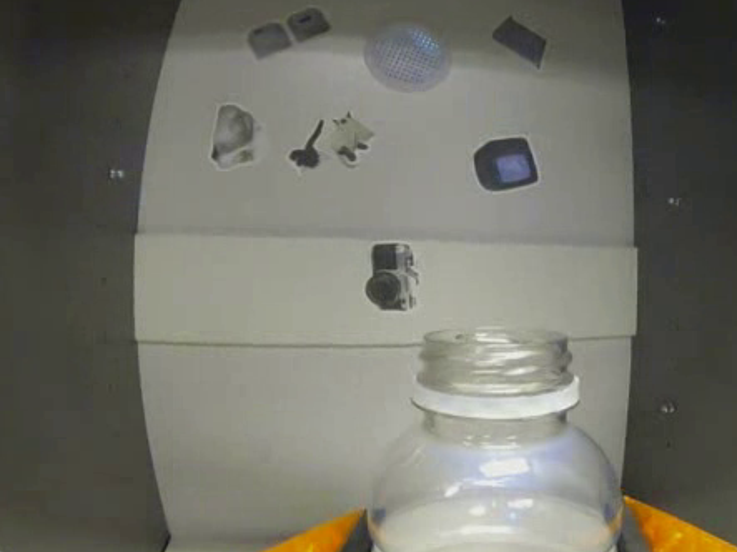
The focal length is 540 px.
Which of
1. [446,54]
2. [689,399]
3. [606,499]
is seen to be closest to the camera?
[606,499]

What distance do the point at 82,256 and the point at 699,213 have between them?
366 millimetres

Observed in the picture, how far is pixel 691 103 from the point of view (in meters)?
0.297

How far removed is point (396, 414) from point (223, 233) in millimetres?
173

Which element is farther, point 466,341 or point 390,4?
point 390,4

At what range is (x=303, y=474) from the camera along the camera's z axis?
33.3 centimetres

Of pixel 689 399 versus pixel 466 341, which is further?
pixel 689 399

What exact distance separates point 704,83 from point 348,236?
267mm

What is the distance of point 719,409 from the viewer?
0.865 feet

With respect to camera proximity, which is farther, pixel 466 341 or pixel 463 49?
pixel 463 49

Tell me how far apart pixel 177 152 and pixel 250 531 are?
0.296m

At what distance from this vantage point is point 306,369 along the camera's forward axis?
0.334 metres

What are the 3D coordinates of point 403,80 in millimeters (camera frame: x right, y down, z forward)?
(20, -157, 355)

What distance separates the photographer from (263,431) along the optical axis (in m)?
0.331

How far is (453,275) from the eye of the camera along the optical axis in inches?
13.56

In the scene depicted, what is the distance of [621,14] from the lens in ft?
1.237

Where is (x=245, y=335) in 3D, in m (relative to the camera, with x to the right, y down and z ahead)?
(-0.079, 0.042, 0.330)

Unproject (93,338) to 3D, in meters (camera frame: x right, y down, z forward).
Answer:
(-0.151, 0.037, 0.261)

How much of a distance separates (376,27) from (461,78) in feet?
0.258

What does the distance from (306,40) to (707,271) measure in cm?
33.0

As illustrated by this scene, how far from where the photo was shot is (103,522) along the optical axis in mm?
233

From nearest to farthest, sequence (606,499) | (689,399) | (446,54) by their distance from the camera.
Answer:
1. (606,499)
2. (689,399)
3. (446,54)

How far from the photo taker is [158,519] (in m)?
0.317
